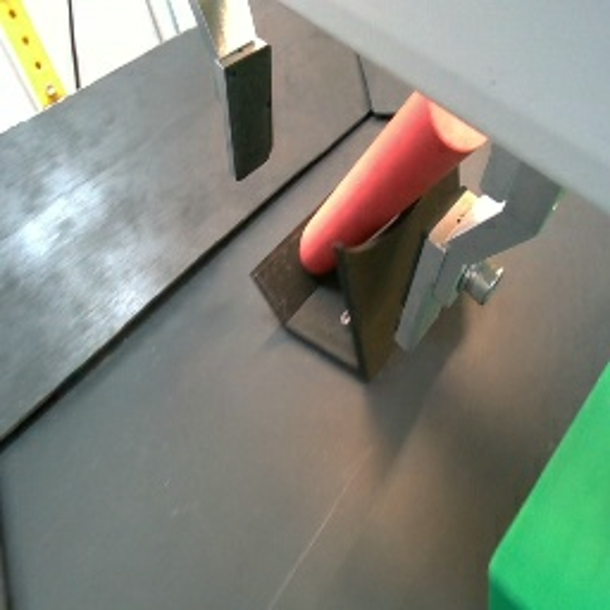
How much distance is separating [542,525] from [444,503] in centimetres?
6.6

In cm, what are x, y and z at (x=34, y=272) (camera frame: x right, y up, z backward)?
(-24.4, 2.4, -34.2)

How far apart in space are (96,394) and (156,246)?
4.86 inches

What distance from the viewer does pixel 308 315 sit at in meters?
0.280

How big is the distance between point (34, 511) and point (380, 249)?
10.43 inches

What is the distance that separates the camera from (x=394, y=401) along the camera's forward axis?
219 millimetres

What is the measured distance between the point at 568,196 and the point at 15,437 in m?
0.471

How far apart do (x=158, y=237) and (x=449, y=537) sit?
33.0 cm

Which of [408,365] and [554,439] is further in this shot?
[408,365]

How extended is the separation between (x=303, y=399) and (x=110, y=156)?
302mm

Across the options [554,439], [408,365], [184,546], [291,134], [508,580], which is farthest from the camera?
[291,134]

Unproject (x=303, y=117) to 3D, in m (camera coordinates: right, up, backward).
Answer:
(0.007, 0.184, -0.480)

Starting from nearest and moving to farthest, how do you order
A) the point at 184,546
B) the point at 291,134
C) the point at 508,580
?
the point at 508,580
the point at 184,546
the point at 291,134

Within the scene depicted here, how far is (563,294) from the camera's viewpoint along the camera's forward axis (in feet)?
0.749

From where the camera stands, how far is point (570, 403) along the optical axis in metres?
0.185

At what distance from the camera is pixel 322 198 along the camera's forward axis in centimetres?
40.8

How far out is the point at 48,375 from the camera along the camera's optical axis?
0.322m

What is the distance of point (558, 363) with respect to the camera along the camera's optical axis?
7.90 inches

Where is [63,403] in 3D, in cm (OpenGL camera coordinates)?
(-20.5, -6.3, -32.2)

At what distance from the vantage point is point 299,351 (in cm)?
27.0

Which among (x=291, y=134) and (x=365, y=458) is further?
(x=291, y=134)

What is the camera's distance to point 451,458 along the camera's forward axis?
187mm

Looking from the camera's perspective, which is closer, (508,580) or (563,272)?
(508,580)
